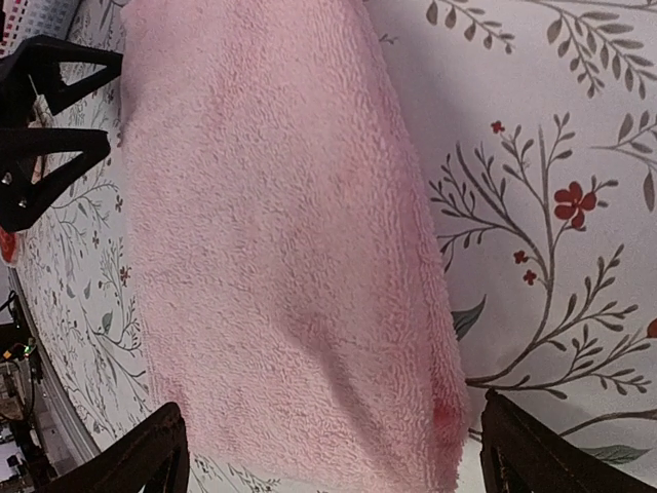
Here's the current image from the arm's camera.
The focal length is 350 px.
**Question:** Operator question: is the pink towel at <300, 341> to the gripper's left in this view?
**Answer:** Yes.

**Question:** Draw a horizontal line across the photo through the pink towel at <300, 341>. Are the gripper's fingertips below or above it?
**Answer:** Below.

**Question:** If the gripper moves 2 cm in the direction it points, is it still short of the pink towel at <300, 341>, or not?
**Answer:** Yes.

